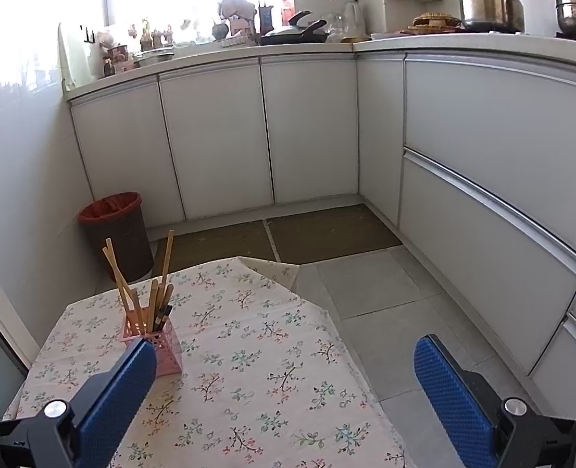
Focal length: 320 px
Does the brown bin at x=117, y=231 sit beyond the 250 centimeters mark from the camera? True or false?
False.
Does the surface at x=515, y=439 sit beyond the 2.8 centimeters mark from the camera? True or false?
True.
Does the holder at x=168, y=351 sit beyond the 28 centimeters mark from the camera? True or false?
True.
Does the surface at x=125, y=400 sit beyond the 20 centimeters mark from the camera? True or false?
False.
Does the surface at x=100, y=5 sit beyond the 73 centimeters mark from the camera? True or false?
True.
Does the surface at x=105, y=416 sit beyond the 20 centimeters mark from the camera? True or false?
False.
